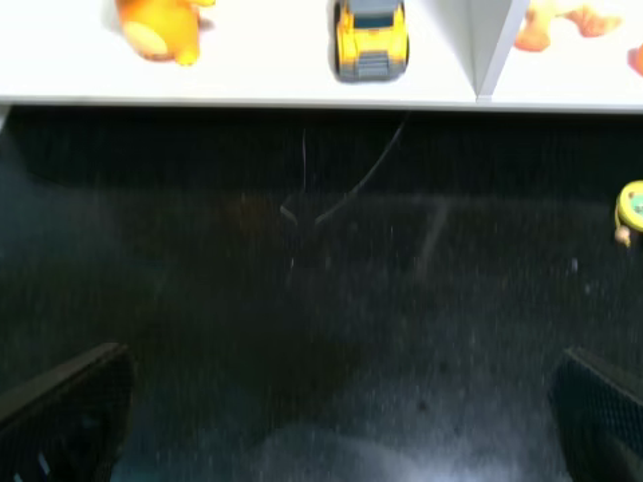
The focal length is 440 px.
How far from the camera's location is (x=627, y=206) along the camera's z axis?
0.411 meters

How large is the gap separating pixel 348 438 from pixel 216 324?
0.498 ft

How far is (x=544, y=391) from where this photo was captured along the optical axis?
1.161 feet

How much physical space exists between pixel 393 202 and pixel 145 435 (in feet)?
1.010

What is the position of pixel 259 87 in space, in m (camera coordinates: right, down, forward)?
(-0.056, -0.138, 0.389)

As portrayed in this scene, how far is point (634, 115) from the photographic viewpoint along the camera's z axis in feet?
1.524

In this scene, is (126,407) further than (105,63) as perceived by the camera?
No

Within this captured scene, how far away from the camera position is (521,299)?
0.388 m

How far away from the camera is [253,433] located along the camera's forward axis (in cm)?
35.4

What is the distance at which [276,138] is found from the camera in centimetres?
48.2

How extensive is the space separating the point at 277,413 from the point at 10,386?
9.64 inches

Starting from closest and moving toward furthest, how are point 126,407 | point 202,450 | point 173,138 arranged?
point 126,407 → point 202,450 → point 173,138

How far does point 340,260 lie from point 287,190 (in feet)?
0.316

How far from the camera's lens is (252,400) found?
1.196 feet

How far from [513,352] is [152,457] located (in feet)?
1.027

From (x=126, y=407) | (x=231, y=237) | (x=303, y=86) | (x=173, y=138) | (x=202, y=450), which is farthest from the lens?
(x=173, y=138)

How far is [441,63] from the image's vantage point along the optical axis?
387 millimetres

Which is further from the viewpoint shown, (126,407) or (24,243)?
(24,243)

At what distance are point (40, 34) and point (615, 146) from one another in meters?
0.602

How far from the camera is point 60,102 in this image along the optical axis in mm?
412

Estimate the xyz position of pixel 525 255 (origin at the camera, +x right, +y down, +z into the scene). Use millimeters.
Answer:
(190, 13, 406)

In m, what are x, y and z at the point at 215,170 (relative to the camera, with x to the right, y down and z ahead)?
(-0.115, -0.076, 0.469)

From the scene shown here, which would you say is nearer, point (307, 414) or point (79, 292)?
point (307, 414)
